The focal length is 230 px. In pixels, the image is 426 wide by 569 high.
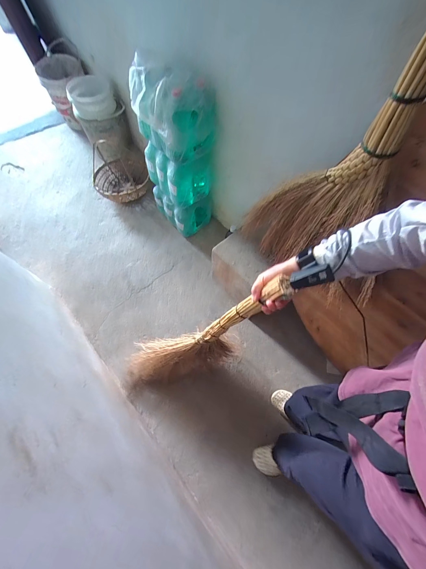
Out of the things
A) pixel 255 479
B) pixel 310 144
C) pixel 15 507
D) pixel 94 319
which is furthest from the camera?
pixel 94 319

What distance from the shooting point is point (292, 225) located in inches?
31.15

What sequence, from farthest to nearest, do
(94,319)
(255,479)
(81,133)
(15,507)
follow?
(81,133)
(94,319)
(255,479)
(15,507)

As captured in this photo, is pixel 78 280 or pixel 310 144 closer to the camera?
pixel 310 144

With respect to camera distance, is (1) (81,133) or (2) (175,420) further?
(1) (81,133)

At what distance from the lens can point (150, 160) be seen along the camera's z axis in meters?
1.215

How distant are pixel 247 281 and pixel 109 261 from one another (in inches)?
33.67

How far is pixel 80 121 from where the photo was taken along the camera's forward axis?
59.46 inches

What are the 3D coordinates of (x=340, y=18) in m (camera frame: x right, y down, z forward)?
(0.167, -0.348, 0.307)

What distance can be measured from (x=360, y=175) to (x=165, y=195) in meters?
1.026

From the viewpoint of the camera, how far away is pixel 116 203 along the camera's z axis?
154.6 cm

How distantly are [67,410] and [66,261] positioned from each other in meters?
1.007

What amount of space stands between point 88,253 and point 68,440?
3.668 feet

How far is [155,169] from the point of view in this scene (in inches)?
47.51

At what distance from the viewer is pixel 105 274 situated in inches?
53.30

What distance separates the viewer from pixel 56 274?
1.307 meters

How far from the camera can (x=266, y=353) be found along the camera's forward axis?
1.176m

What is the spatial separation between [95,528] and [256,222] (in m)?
0.906

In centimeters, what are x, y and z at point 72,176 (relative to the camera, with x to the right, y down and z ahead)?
(-99.7, -76.4, 165.7)

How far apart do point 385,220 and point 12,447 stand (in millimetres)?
705

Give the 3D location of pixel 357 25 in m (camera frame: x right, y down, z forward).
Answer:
(0.222, -0.397, 0.360)

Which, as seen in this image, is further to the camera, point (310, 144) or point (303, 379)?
point (303, 379)

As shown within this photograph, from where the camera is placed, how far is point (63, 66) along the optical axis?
64.85 inches
